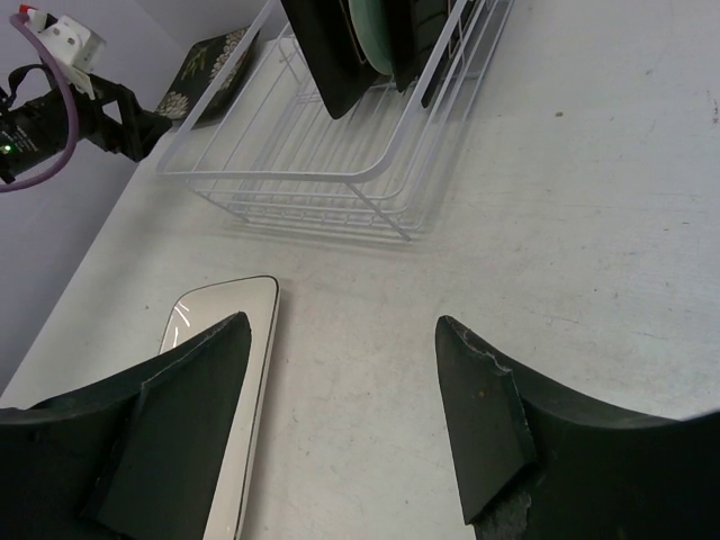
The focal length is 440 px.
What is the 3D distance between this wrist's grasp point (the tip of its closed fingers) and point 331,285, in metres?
0.29

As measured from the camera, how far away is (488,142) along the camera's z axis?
16.46 inches

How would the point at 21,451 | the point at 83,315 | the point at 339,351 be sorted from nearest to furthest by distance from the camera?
the point at 21,451, the point at 339,351, the point at 83,315

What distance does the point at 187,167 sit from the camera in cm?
69.5

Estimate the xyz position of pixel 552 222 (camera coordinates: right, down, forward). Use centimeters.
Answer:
(15.4, -4.3, 35.0)

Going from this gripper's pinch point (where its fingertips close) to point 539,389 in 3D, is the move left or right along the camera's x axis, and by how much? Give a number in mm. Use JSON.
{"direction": "right", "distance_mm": 41}

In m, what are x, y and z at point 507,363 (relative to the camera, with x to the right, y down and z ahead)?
(0.034, 0.020, 0.103)

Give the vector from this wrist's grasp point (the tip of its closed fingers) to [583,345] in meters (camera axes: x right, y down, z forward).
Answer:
(0.159, 0.031, 0.150)

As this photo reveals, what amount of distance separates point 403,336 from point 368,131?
26.2cm

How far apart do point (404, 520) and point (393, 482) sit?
26 mm

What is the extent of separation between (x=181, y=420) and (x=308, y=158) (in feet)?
1.60

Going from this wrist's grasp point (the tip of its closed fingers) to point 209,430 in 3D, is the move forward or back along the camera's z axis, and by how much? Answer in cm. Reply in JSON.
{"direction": "back", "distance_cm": 3.8}

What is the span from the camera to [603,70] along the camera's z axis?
15.33 inches

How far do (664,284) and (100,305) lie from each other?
686 mm

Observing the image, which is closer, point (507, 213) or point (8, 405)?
point (507, 213)

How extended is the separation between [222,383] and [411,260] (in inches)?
11.71

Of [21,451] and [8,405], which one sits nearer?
[21,451]

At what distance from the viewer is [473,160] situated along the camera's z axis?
41.8cm

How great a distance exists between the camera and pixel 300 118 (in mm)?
594

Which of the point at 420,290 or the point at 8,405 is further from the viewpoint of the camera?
the point at 8,405

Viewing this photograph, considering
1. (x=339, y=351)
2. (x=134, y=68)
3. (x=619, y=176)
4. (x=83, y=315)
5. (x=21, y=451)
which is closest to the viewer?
(x=21, y=451)

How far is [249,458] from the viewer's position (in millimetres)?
362

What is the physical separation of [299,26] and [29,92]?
0.54 metres

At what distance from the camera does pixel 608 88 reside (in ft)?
1.24

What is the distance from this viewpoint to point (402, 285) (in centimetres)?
39.6

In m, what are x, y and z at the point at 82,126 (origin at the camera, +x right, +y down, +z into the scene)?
(-0.324, -0.175, 0.508)

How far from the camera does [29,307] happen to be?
28.39 inches
